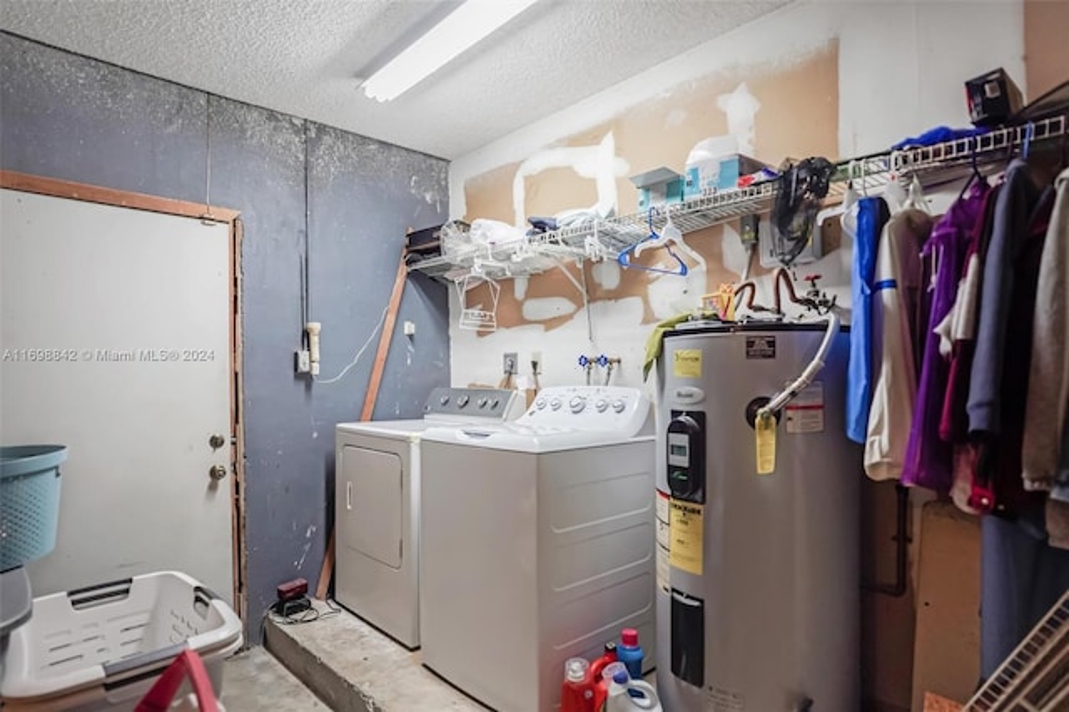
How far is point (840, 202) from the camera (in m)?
1.850
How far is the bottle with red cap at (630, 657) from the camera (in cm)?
190.0
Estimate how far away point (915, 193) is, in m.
1.568
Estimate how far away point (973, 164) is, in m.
1.457
